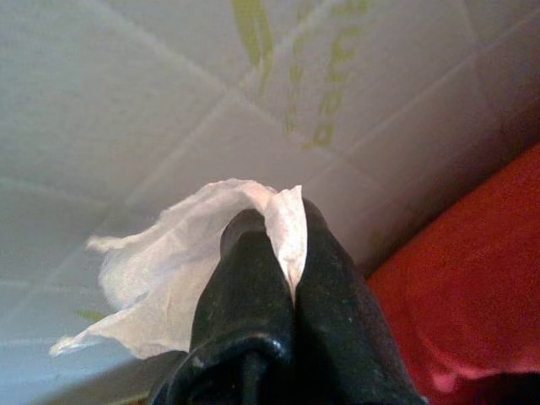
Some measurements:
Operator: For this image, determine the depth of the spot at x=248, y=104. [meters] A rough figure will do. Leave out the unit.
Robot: 0.18
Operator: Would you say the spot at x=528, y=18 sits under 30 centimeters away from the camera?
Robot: yes
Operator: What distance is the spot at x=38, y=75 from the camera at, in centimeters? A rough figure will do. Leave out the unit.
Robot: 14
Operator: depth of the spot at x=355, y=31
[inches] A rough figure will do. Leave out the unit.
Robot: 7
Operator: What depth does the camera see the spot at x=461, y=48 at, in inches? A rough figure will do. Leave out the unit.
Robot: 8
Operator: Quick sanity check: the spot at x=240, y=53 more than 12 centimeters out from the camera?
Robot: yes
